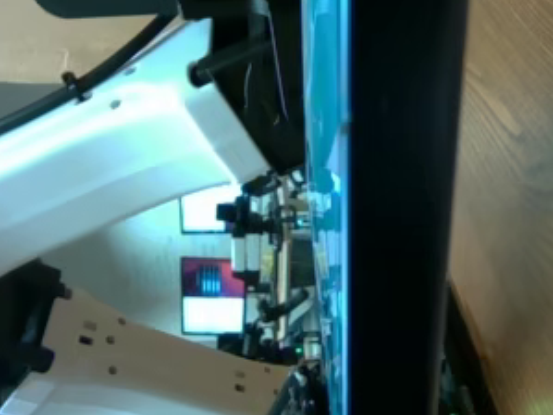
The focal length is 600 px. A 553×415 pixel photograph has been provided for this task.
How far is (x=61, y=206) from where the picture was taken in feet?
0.896

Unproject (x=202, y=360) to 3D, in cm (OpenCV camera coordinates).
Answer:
(-4.6, 9.8, 40.0)

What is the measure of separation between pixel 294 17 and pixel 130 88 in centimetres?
8.0

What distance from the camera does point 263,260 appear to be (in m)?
3.441

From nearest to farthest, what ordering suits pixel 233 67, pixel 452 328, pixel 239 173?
pixel 233 67 < pixel 239 173 < pixel 452 328

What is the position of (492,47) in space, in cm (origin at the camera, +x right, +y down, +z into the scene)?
(18.0, -13.3, 47.6)

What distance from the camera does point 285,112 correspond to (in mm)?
233

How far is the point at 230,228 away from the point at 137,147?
3.037 meters

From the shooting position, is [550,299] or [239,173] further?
[550,299]

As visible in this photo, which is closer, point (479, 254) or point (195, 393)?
point (195, 393)

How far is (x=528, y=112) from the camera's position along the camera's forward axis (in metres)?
0.412

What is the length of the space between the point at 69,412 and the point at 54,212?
14.5cm

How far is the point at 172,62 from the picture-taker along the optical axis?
243mm

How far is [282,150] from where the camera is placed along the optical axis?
0.799ft

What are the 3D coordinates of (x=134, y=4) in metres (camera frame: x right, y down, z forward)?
(-0.049, -0.071, 0.217)

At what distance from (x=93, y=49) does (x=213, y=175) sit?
27.56 inches

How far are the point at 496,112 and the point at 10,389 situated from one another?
1.255 feet

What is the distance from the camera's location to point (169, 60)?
0.245 metres

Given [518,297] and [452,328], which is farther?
[452,328]

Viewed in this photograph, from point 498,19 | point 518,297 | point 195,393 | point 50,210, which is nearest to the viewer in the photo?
point 50,210

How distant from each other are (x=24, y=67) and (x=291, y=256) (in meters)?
2.400

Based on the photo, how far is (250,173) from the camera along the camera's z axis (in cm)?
25.1

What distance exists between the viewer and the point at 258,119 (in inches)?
9.29
